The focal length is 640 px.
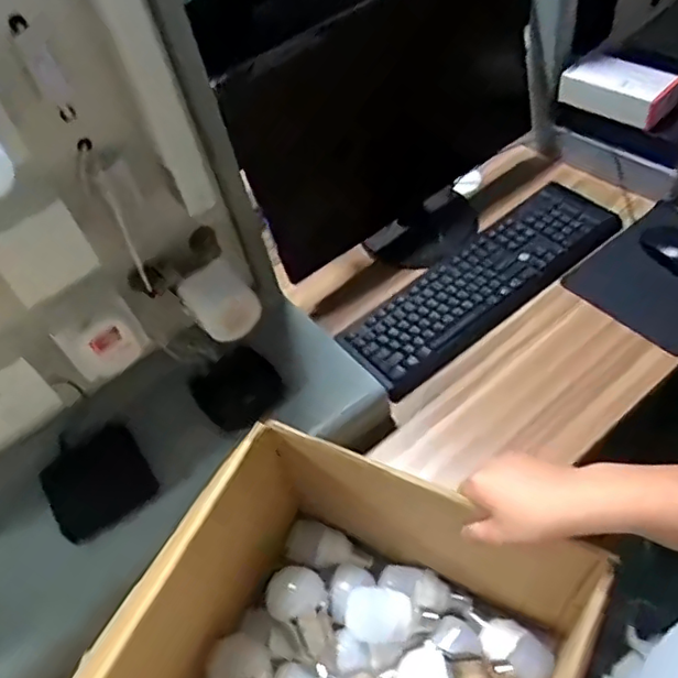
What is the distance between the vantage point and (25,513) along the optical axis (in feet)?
2.488

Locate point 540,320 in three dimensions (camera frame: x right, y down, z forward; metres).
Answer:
(0.293, -0.026, 0.928)

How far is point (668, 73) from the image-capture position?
1011 millimetres

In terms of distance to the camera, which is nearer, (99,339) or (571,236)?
(99,339)

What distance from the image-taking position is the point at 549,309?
93.5 cm

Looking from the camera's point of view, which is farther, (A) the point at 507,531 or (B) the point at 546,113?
(B) the point at 546,113

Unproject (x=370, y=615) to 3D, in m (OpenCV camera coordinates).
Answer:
(0.031, 0.270, 0.624)

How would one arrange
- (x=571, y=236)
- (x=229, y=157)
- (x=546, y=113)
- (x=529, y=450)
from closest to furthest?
(x=229, y=157), (x=529, y=450), (x=571, y=236), (x=546, y=113)

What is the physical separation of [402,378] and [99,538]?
432 millimetres

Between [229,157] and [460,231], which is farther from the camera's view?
[460,231]

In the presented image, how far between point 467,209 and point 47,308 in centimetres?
73.5

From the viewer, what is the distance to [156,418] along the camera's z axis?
828 millimetres

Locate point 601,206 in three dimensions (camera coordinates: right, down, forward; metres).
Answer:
(0.438, -0.221, 1.069)

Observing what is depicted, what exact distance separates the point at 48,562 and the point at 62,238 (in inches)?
14.94

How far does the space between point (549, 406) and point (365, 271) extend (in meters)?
0.372

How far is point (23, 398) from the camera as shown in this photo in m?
0.725

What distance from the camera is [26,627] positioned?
2.377 feet

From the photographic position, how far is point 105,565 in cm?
75.2

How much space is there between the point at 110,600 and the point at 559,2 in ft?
4.181

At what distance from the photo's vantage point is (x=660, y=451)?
3.328 ft

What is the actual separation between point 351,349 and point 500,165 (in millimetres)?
508

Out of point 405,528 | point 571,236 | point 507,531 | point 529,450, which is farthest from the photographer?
point 571,236

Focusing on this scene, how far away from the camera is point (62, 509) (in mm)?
755
